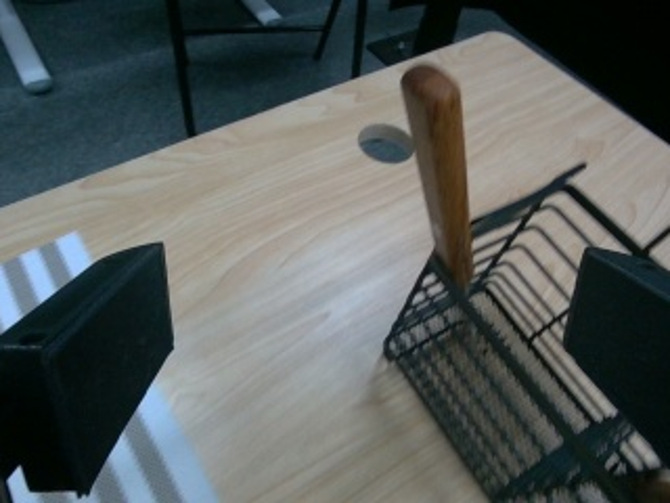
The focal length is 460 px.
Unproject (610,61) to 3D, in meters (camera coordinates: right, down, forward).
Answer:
(0.792, -0.546, 1.314)

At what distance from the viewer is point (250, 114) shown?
1266 millimetres

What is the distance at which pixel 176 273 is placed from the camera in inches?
11.83

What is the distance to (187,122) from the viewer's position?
1087 mm

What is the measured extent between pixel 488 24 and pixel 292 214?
1633mm

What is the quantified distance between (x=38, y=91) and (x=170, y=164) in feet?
3.782

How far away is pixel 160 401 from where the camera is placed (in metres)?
0.253

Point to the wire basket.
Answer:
(551, 346)

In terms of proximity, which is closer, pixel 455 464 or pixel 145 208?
pixel 455 464

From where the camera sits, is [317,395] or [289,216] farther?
[289,216]

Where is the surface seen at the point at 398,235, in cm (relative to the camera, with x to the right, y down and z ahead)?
(4.8, -1.2, 34.1)

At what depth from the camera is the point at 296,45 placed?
1.470m

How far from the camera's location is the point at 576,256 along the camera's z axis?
35.0 centimetres

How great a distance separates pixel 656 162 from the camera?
1.397ft

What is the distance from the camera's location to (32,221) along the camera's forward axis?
0.309m

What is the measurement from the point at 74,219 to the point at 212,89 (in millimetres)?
1103

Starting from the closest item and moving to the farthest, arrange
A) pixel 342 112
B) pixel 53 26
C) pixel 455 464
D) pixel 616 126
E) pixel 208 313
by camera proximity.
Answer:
pixel 455 464, pixel 208 313, pixel 342 112, pixel 616 126, pixel 53 26

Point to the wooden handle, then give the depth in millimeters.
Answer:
(438, 166), 127 millimeters

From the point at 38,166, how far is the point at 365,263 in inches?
42.62
